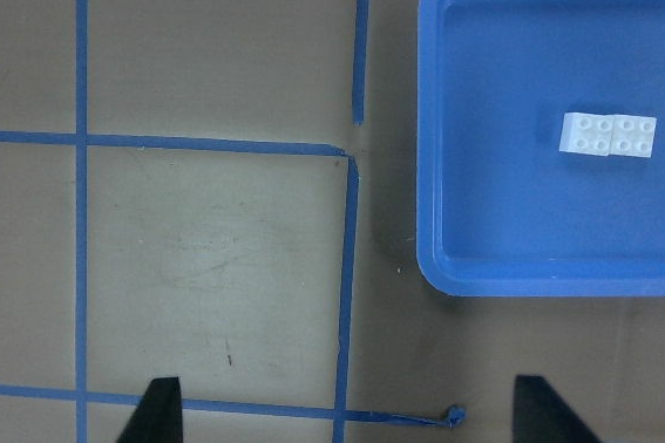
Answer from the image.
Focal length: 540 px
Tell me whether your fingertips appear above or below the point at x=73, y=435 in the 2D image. above
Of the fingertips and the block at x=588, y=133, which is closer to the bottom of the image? the fingertips
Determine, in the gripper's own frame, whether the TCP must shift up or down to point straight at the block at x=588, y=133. up
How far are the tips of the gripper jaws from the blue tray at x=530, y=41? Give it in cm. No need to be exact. approx. 38 cm
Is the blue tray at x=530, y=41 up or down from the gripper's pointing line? up
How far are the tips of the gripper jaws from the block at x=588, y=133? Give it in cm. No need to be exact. approx. 36 cm
